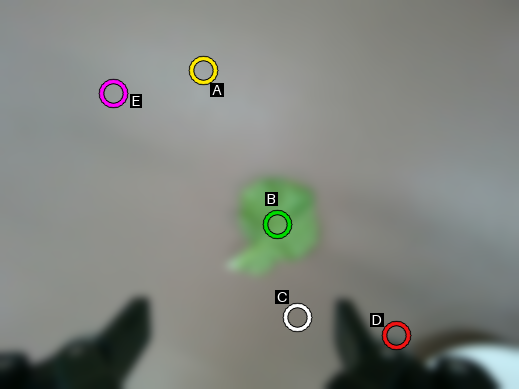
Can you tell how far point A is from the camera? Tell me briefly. Approximately 0.453 m.
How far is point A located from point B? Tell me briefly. Roughly 0.248 m in a straight line.
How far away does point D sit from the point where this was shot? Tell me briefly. 0.467 m or so.
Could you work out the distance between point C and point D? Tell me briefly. Around 0.149 m, point to point.
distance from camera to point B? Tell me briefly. Maybe 0.463 m.
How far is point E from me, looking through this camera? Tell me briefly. Looks like 0.478 m.
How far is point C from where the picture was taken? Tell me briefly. About 0.487 m from the camera.
